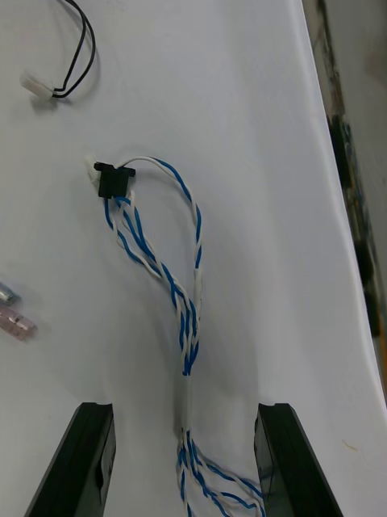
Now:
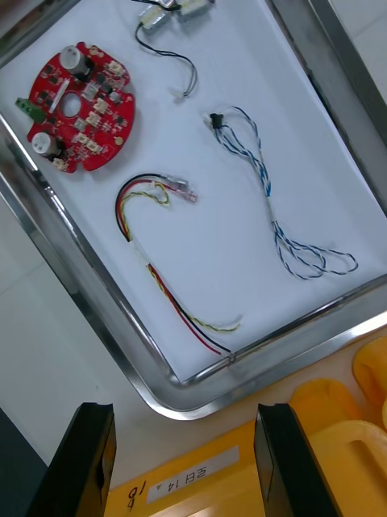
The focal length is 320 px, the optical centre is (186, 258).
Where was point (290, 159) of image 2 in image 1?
[252, 308]
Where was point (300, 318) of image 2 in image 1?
out of view
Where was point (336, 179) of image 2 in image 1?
[329, 373]
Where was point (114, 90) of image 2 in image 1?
out of view
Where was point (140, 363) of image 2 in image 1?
out of view
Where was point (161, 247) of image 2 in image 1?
out of view
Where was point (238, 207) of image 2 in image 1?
[117, 372]
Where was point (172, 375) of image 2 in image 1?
out of view
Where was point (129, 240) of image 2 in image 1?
out of view
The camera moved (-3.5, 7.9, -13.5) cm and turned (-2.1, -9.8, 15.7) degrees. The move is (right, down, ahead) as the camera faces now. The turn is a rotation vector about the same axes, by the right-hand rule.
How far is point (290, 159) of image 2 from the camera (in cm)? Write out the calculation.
Match in image 1: (252, 308)
Lens distortion: small
With the camera's turn undone = (252, 308) rotated by (2.1, 9.8, -15.7) degrees = (321, 270)
Parallax in y = 270 - 159 = 111 px
Pixels from centre = 270 - 258 = 12 px
Depth = (focal length × move down - pixels from centre × move ahead) / parallax = (320 × 7.9 - 12 × (-13.5)) / 111 = (2528 - (-162)) / 111 = 2690 / 111 = 24.2 cm
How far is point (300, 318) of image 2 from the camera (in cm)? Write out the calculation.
Match in image 1: out of view, so can't triangulate
Depth by eye ≈ 26.2 cm
